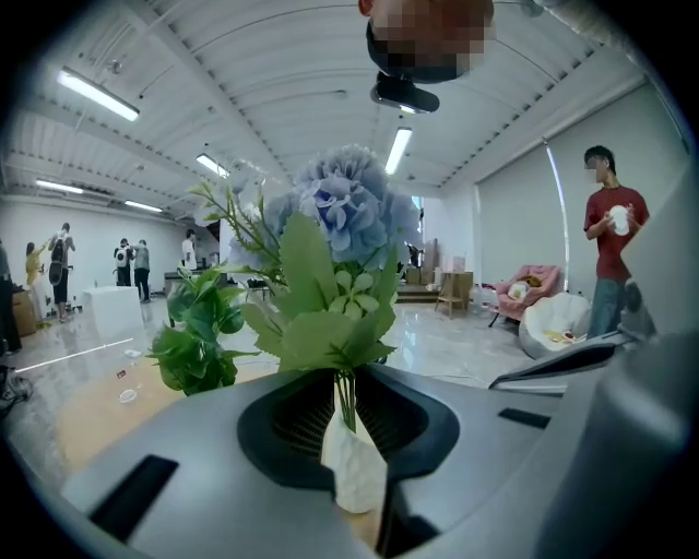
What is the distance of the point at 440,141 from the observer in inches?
80.13

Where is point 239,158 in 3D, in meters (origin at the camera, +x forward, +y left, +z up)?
(2.334, 2.007, 2.300)

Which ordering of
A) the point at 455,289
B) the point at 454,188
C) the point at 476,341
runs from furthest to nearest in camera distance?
the point at 454,188, the point at 455,289, the point at 476,341

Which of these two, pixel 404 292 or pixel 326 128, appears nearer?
pixel 326 128

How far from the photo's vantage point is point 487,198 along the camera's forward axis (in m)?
2.391

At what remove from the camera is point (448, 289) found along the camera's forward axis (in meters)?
2.577

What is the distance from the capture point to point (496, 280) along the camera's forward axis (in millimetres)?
2385

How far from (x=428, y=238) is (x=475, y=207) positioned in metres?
1.876

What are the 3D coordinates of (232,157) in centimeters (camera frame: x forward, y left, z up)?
(225.8, 213.3, 230.3)

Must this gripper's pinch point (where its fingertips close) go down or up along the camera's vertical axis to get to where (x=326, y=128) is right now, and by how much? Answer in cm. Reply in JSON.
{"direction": "up", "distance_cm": 236.4}

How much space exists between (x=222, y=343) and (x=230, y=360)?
5.539ft

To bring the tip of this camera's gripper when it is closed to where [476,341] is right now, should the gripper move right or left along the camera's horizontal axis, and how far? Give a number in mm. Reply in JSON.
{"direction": "right", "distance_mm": 1405}

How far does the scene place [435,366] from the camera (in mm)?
1155

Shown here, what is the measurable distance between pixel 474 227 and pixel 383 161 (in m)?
2.198

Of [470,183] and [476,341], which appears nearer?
[476,341]

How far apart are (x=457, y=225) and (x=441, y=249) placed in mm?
812

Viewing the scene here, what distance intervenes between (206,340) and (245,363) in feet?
4.319

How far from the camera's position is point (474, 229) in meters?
2.726

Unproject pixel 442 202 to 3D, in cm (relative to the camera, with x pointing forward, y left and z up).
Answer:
(363.4, -242.1, 202.5)

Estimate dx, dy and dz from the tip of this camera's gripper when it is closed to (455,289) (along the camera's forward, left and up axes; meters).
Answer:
(2.435, -1.851, -0.083)

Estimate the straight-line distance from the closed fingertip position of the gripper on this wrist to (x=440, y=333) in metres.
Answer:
2.075

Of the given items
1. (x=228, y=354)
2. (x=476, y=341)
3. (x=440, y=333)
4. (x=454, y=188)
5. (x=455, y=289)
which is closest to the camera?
(x=228, y=354)

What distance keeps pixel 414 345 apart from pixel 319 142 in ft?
10.741

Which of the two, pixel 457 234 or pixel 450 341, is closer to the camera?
pixel 450 341

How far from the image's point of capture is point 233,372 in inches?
9.74

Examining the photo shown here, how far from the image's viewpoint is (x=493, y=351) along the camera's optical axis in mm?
1236

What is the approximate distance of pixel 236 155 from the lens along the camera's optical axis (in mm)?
2222
